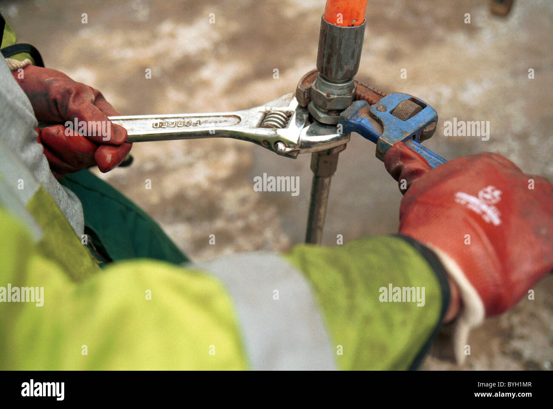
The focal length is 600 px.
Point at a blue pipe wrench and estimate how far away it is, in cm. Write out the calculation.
Position in the image: (392, 125)
Edge pixels: (343, 112), (446, 160)
Size in the image = √((446 - 343)² + (160 - 112)²) = 114 px
Physical size ≈ 10.9 cm
Distance = focal length · physical size / size in the image = 600 · 10.9 / 114 = 57.4 cm
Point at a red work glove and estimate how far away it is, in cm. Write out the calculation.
Position in the image: (72, 109)
Edge pixels: (27, 66), (112, 168)
Size in the image = √((112 - 27)² + (168 - 66)²) = 133 px
Physical size ≈ 13.8 cm
Distance = focal length · physical size / size in the image = 600 · 13.8 / 133 = 62.3 cm
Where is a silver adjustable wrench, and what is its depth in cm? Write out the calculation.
Position in the image: (241, 125)
Edge pixels: (109, 118), (348, 133)
Size in the image = √((348 - 109)² + (133 - 118)²) = 239 px
Physical size ≈ 24.8 cm
Distance = focal length · physical size / size in the image = 600 · 24.8 / 239 = 62.3 cm
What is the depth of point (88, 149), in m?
0.62
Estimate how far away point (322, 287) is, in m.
0.40
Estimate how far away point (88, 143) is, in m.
0.62
